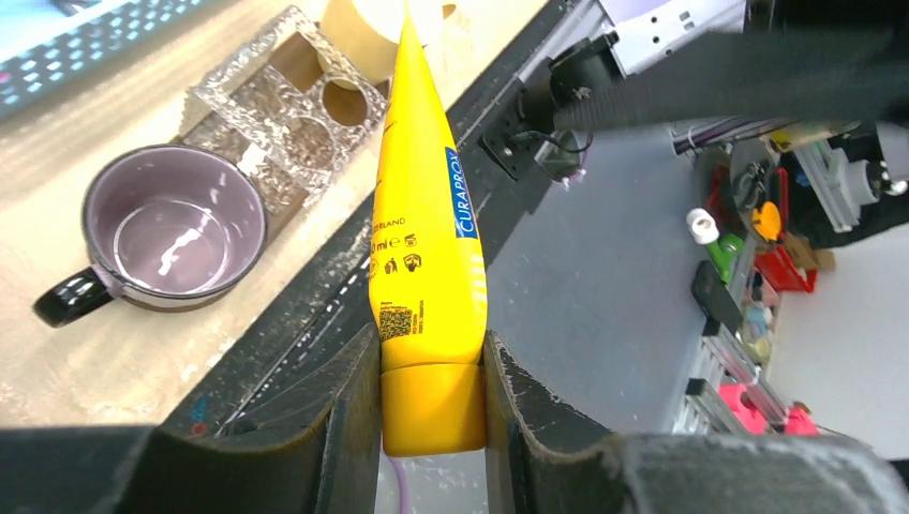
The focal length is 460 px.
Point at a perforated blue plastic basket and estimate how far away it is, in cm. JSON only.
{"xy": [35, 70], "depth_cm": 28.0}
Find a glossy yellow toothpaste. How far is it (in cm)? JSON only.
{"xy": [427, 273], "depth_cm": 13.1}
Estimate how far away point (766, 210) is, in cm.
78.0
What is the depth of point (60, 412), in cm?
29.7
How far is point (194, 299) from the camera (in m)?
0.26
